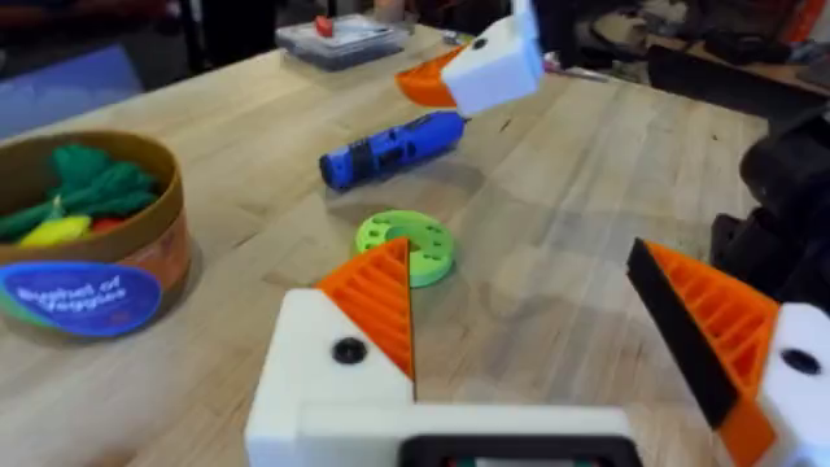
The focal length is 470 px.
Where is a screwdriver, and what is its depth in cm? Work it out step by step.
Location: (392, 147)
Edges: (387, 130), (402, 169)
Span in the image = √((402 - 387)² + (169 - 130)²) = 42 px
Actual span ≈ 4.6 cm
Distance from the camera = focal length · actual span / span in the image = 470 · 4.6 / 42 = 51.5 cm
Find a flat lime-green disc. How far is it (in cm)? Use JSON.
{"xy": [432, 260], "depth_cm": 40.1}
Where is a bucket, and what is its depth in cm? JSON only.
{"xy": [88, 253], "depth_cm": 26.8}
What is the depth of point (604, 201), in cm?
54.1
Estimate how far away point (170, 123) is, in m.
0.571
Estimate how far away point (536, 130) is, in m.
0.669
